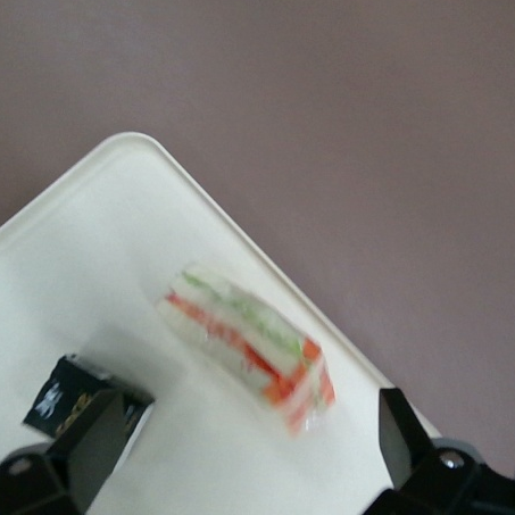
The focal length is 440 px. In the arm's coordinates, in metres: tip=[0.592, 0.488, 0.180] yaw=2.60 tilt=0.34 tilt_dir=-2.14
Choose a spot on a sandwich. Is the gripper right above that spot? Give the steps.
Sandwich: at (249, 348)
Spot straight below the gripper: (265, 372)
Error right in the image ~ -0.010 m
Error up in the image ~ 0.013 m
Image right, in the arm's axes = (cos(yaw), sin(yaw)) = (cos(2.60), sin(2.60)) = (-0.857, 0.516)
Image up, in the arm's axes = (-sin(yaw), cos(yaw)) = (-0.516, -0.857)
Move = error right * image right + error up * image up = -0.010 * (-0.857, 0.516) + 0.013 * (-0.516, -0.857) = (0.002, -0.016) m
Goal = tip + move = (0.592, 0.488) + (0.002, -0.016) = (0.594, 0.472) m
Distance to move = sqrt(0.002**2 + (-0.016)**2) = 0.016 m
Lined up (within 0.02 m)? 0.016 < 0.02, so yes
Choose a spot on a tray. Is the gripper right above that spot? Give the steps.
Tray: at (50, 289)
Spot straight below the gripper: (265, 372)
Error right in the image ~ -0.174 m
Error up in the image ~ 0.059 m
Image right, in the arm's axes = (cos(yaw), sin(yaw)) = (cos(2.60), sin(2.60)) = (-0.857, 0.516)
Image up, in the arm's axes = (-sin(yaw), cos(yaw)) = (-0.516, -0.857)
Move = error right * image right + error up * image up = -0.174 * (-0.857, 0.516) + 0.059 * (-0.516, -0.857) = (0.119, -0.140) m
Goal = tip + move = (0.592, 0.488) + (0.119, -0.140) = (0.711, 0.348) m
Distance to move = sqrt(0.119**2 + (-0.140)**2) = 0.184 m
Lined up (within 0.02 m)? 0.184 >= 0.02, so no
